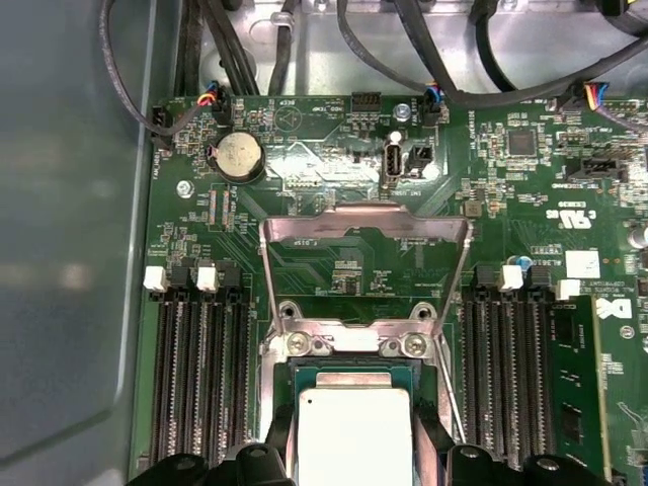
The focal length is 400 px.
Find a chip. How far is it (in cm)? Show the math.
Position in the image: (520, 139)
Edges: (508, 142), (535, 142)
Span in the image = 535 − 508 = 27 px
Physical span ≈ 1.1 cm
Depth = focal length × physical span ÷ span in the image = 400 × 1.1 ÷ 27 = 16.3 cm
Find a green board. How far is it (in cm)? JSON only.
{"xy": [493, 172], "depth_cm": 17.2}
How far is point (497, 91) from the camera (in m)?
0.189
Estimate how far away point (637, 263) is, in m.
0.164
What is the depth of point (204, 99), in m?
0.159
